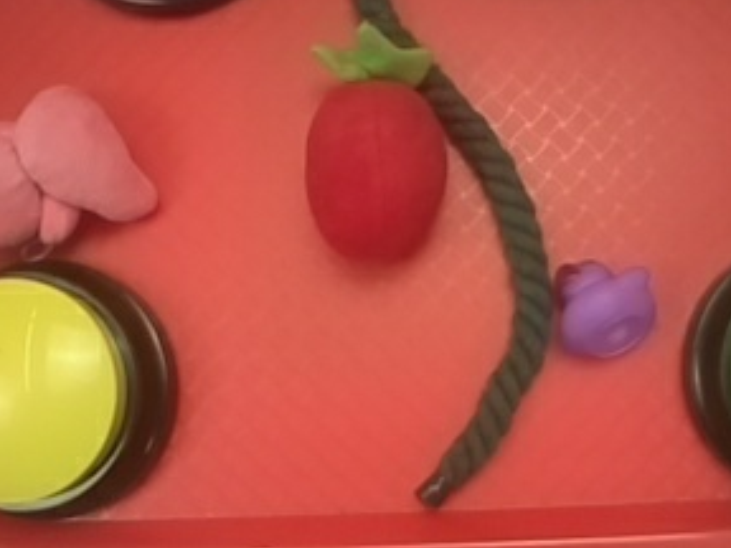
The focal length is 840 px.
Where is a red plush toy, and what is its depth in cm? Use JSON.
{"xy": [376, 150], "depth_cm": 25.5}
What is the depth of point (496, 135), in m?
0.287
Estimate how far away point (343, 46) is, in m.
0.292
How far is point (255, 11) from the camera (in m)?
0.293
